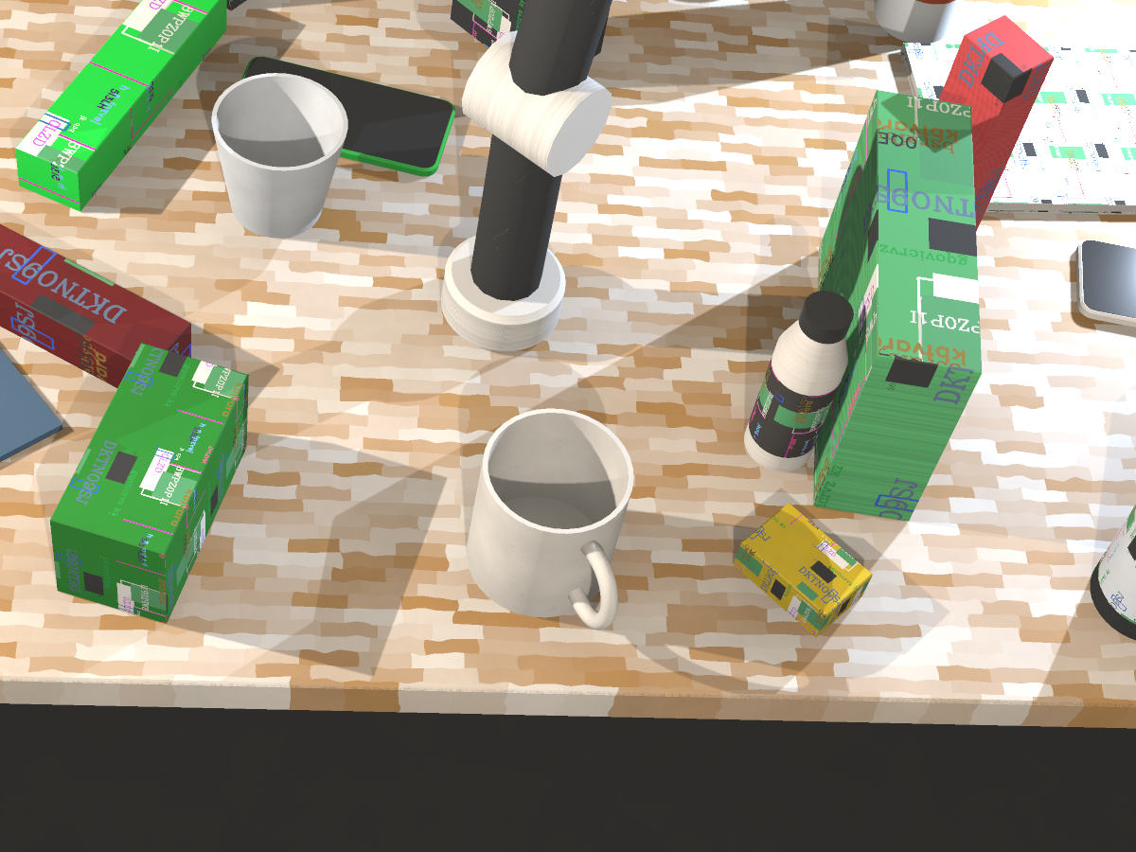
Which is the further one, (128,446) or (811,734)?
(811,734)

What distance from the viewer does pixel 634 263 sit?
1.387 meters

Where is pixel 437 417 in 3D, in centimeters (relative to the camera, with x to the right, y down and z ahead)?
(-8.1, -0.6, 128.8)

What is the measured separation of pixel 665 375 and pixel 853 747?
102.5 cm

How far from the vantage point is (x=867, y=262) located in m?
1.237

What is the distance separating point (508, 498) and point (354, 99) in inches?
13.50

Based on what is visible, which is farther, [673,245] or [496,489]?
[673,245]

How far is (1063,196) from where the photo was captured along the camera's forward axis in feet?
4.823

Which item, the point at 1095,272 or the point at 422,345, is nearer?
the point at 422,345

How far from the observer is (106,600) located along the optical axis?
3.837 ft

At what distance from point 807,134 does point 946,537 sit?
0.347 m

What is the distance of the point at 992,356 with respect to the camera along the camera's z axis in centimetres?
138.3

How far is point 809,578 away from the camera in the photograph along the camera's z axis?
1.223m

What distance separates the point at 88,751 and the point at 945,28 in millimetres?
1151

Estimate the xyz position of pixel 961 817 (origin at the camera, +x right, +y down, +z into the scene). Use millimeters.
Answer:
(424, 422, 2218)

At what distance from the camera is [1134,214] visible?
148.3 cm

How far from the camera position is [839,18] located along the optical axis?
1.564 m
